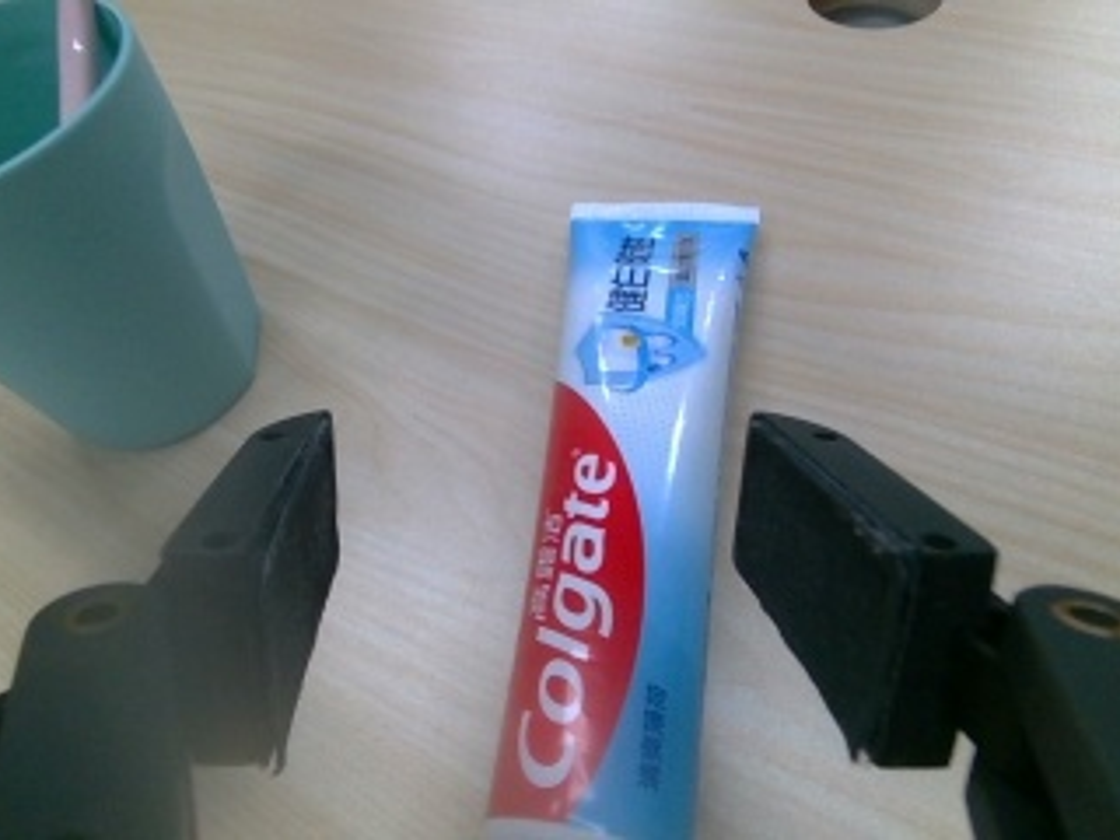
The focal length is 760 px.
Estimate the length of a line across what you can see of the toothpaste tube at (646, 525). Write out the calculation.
Real size: about 3.8 cm
Endpoints: (541, 514), (715, 533)
Size in pixels = sqrt((715 - 541)^2 + (533 - 514)^2) = 175 px
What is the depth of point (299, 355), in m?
0.24
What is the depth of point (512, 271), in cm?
25.0
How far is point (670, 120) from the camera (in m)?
0.28
